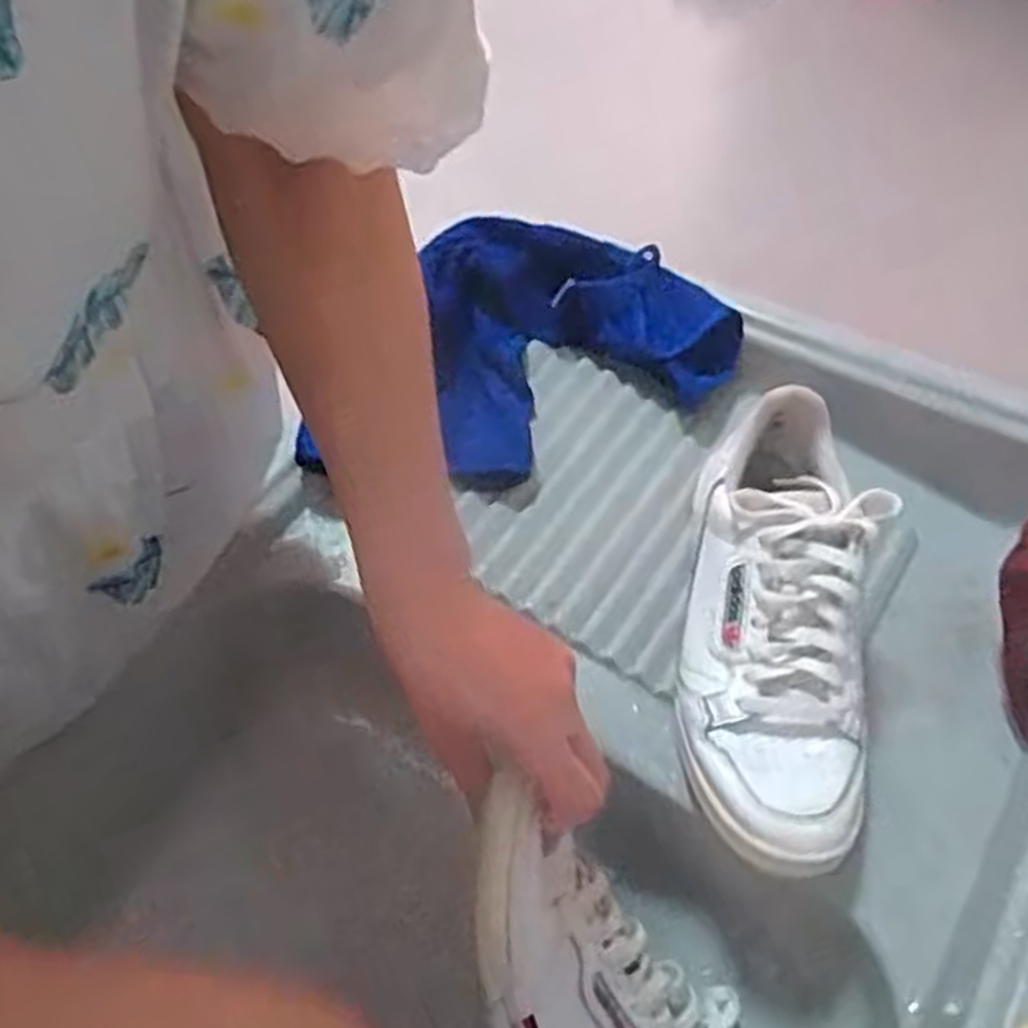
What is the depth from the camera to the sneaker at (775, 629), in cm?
51.8
